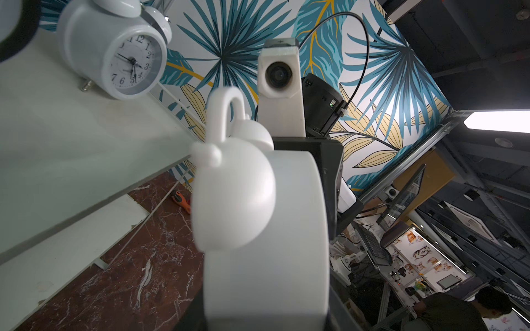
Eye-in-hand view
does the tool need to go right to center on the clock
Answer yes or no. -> no
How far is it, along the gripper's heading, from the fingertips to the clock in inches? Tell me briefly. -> Looks like 5.2 in.
